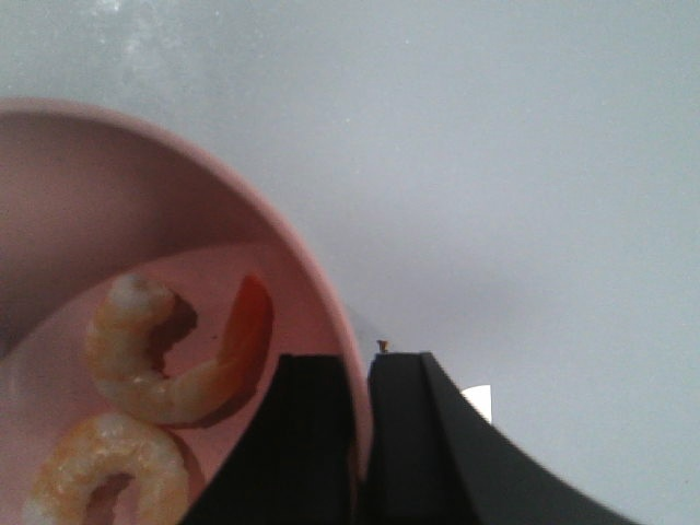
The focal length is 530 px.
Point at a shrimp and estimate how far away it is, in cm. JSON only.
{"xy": [111, 443], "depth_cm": 15.0}
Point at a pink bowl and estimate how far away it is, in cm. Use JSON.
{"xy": [107, 196], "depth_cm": 13.8}
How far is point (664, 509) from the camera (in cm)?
16.6
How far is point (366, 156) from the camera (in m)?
0.163
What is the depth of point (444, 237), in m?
0.164
